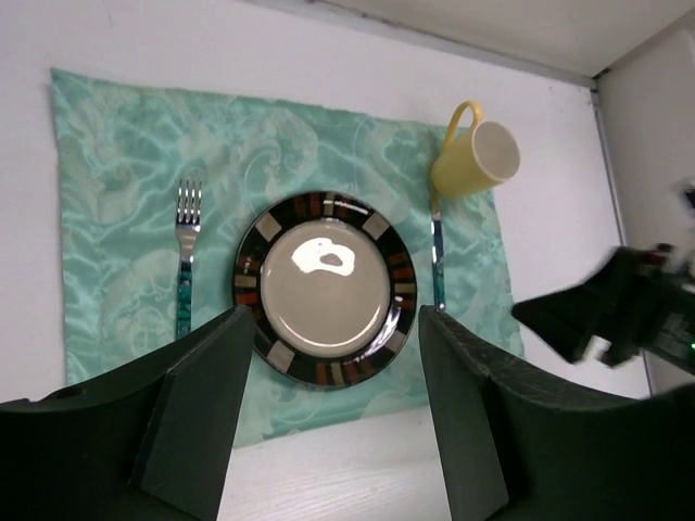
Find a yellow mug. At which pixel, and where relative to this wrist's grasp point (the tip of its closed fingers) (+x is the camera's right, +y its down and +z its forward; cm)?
(475, 161), offset (15.5, -14.3, 35.8)

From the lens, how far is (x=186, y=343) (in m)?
0.105

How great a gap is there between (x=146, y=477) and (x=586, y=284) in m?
0.342

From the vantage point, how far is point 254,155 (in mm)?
483

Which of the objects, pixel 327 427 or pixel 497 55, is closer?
pixel 327 427

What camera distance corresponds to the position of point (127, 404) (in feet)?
0.225

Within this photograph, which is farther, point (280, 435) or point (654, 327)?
point (280, 435)

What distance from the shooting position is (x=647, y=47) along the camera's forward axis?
76.0 centimetres

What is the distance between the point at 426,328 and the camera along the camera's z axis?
0.140m

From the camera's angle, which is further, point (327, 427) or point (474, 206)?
point (474, 206)

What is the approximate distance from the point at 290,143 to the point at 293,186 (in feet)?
0.172

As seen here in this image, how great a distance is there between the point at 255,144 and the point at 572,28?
1.904 ft

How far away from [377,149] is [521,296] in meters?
0.304

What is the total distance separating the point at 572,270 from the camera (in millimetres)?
687

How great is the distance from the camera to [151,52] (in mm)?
461

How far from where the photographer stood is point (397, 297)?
1.706 ft

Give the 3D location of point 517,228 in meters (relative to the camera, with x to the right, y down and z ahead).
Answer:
(0.256, -0.059, 0.650)

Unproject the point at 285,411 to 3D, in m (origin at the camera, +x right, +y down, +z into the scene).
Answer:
(-0.070, 0.154, 0.451)
